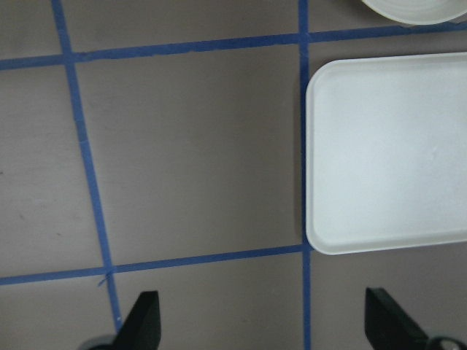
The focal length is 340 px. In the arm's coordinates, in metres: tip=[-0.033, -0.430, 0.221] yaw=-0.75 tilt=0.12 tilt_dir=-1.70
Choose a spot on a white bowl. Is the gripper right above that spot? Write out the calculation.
White bowl: pixel (406, 11)
Going straight down, the gripper lands at: (230, 183)
Offset right in the image ≈ 0.180 m
Offset up in the image ≈ 0.175 m
Image right, in the arm's axes = (cos(yaw), sin(yaw)) = (cos(-0.75), sin(-0.75)) = (0.732, -0.682)
Image up, in the arm's axes = (-sin(yaw), cos(yaw)) = (0.682, 0.732)
Move = offset right × image right + offset up × image up = 0.180 × (0.732, -0.682) + 0.175 × (0.682, 0.732) = (0.251, 0.005) m
Goal = tip + move = (-0.033, -0.430) + (0.251, 0.005) = (0.218, -0.425) m
Distance to move = √(0.251² + 0.005²) = 0.251 m
Lined up (within 0.02 m)? 0.251 ≥ 0.02, so no
